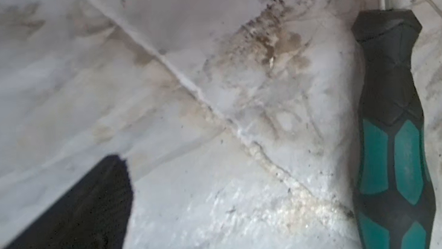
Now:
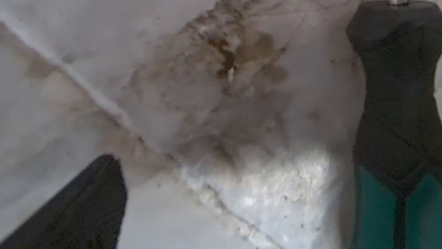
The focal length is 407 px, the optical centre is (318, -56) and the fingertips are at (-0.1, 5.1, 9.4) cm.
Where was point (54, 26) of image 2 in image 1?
[153, 28]
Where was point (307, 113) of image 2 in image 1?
[324, 90]
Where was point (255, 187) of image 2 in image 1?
[288, 143]
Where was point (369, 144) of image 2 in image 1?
[368, 104]
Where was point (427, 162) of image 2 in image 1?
[407, 114]
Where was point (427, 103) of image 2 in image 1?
[407, 76]
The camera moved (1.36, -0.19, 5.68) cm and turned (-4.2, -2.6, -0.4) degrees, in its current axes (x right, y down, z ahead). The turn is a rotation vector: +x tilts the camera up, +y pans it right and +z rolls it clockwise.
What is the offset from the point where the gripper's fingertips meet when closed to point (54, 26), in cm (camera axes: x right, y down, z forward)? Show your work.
Same point in image 1: (153, 28)
Lens distortion: small
Corrected for the turn = (153, 28) rotated by (4.2, 2.6, 0.4) degrees = (176, -5)
Shift in x = 176 - 54 = 122 px
Pixels from centre = 176 - 318 = -142 px
Depth = (focal length * move right - pixels from centre * move ahead) / shift = (407 * 1.36 - (-142) * 5.68) / 122 = (553.52 - (-806.56)) / 122 = 1360.08 / 122 = 11.1 cm
Right of the camera = (x - centre x) * depth / focal length = (54 - 318) * 11.1 / 407 = -7.2 cm
Down from the camera = (y - centre y) * depth / focal length = (26 - (-56)) * 11.1 / 407 = 2.2 cm
Offset = (right, down, depth) - fingertips = (-7.2, 2.2, 11.1) - (-0.1, 5.1, 9.4) = (-7.1, -2.9, 1.7) cm
Is that point where the fingertips would close? no
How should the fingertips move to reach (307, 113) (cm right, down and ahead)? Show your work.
Same point in image 1: (324, 90)
Lens distortion: small
Corrected for the turn = (324, 90) rotated by (4.2, 2.6, 0.4) degrees = (341, 57)
Shift in y = 57 - 113 = -56 px
Pixels from centre = 57 - (-56) = 113 px
Depth = (focal length * move down - pixels from centre * move ahead) / shift = (407 * (-0.19) - 113 * 5.68) / (-56) = (-77.33 - 641.84) / (-56) = -719.17 / (-56) = 12.8 cm
Right of the camera ~ -0.3 cm
Down from the camera ~ 5.0 cm
Offset = (right, down, depth) - fingertips = (-0.3, 5.0, 12.8) - (-0.1, 5.1, 9.4) = (-0.2, -0.1, 3.4) cm
Is that point where the fingertips would close? no
